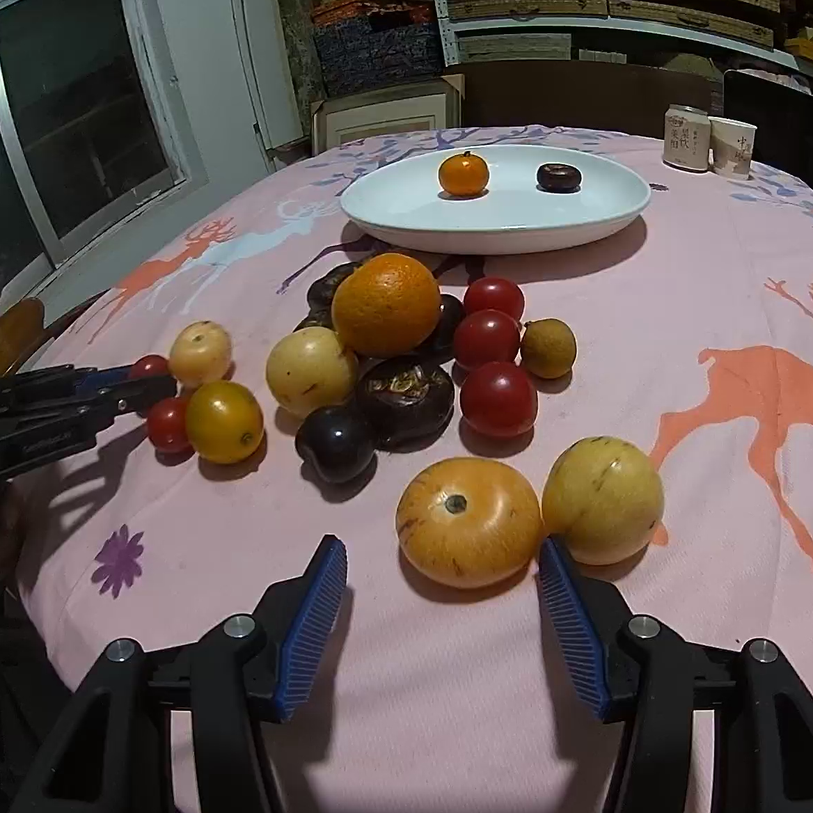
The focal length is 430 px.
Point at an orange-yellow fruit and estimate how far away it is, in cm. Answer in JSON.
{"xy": [468, 521], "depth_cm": 11.8}
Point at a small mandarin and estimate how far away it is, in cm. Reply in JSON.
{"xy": [463, 172], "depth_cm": 32.6}
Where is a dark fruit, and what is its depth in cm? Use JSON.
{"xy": [557, 176], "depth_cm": 32.7}
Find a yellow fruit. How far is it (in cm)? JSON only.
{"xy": [603, 500], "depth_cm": 11.0}
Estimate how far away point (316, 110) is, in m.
1.32
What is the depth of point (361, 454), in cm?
15.6
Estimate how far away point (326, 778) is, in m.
0.09
